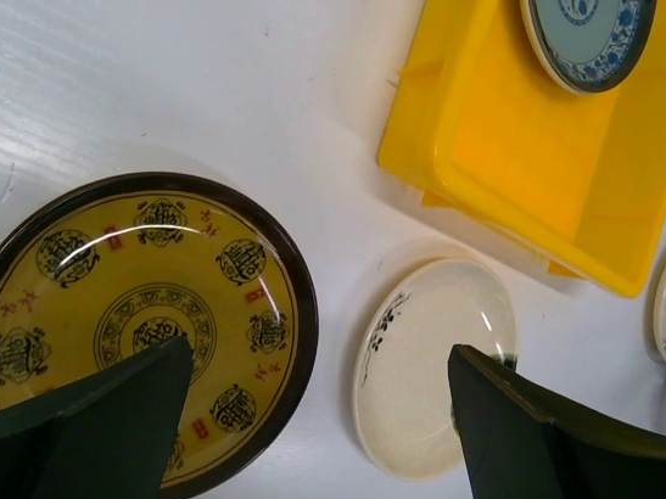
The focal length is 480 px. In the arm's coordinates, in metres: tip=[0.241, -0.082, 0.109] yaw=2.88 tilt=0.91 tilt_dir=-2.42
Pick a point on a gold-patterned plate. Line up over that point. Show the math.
Gold-patterned plate: pixel (136, 261)
Spot straight below the gripper: (203, 303)
Offset right in the image ≈ -0.029 m
Offset up in the image ≈ 0.022 m
Image right, in the arm's axes = (cos(yaw), sin(yaw)) = (cos(2.88), sin(2.88)) = (-0.966, 0.259)
Image up, in the arm's axes = (-sin(yaw), cos(yaw)) = (-0.259, -0.966)
Move = offset right · image right + offset up · image up = -0.029 · (-0.966, 0.259) + 0.022 · (-0.259, -0.966) = (0.022, -0.029) m
New position = tip + move = (0.241, -0.082) + (0.022, -0.029) = (0.263, -0.111) m
Length of the move = √(0.022² + (-0.029)²) = 0.036 m
Lined up to begin with (within 0.02 m)? 0.036 ≥ 0.02, so no
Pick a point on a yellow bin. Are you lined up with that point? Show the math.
Yellow bin: pixel (570, 173)
Spot straight below the gripper: (203, 303)
Offset right in the image ≈ 0.305 m
Offset up in the image ≈ 0.078 m
Image right, in the arm's axes = (cos(yaw), sin(yaw)) = (cos(2.88), sin(2.88)) = (-0.966, 0.259)
Image up, in the arm's axes = (-sin(yaw), cos(yaw)) = (-0.259, -0.966)
Move = offset right · image right + offset up · image up = 0.305 · (-0.966, 0.259) + 0.078 · (-0.259, -0.966) = (-0.315, 0.004) m
New position = tip + move = (0.241, -0.082) + (-0.315, 0.004) = (-0.074, -0.078) m
Length of the move = √((-0.315)² + 0.004²) = 0.315 m
Lined up (within 0.02 m)? 0.315 ≥ 0.02, so no
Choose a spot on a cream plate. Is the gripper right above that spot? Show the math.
Cream plate: pixel (451, 303)
Spot straight below the gripper: (203, 303)
Offset right in the image ≈ 0.172 m
Offset up in the image ≈ -0.017 m
Image right, in the arm's axes = (cos(yaw), sin(yaw)) = (cos(2.88), sin(2.88)) = (-0.966, 0.259)
Image up, in the arm's axes = (-sin(yaw), cos(yaw)) = (-0.259, -0.966)
Move = offset right · image right + offset up · image up = 0.172 · (-0.966, 0.259) + (-0.017) · (-0.259, -0.966) = (-0.162, 0.061) m
New position = tip + move = (0.241, -0.082) + (-0.162, 0.061) = (0.079, -0.021) m
Length of the move = √((-0.162)² + 0.061²) = 0.173 m
Lined up (within 0.02 m)? 0.173 ≥ 0.02, so no
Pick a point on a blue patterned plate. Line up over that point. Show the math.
Blue patterned plate: pixel (588, 43)
Spot straight below the gripper: (203, 303)
Offset right in the image ≈ 0.291 m
Offset up in the image ≈ 0.170 m
Image right, in the arm's axes = (cos(yaw), sin(yaw)) = (cos(2.88), sin(2.88)) = (-0.966, 0.259)
Image up, in the arm's axes = (-sin(yaw), cos(yaw)) = (-0.259, -0.966)
Move = offset right · image right + offset up · image up = 0.291 · (-0.966, 0.259) + 0.170 · (-0.259, -0.966) = (-0.325, -0.089) m
New position = tip + move = (0.241, -0.082) + (-0.325, -0.089) = (-0.084, -0.171) m
Length of the move = √((-0.325)² + (-0.089)²) = 0.337 m
Lined up to begin with (within 0.02 m)? 0.337 ≥ 0.02, so no
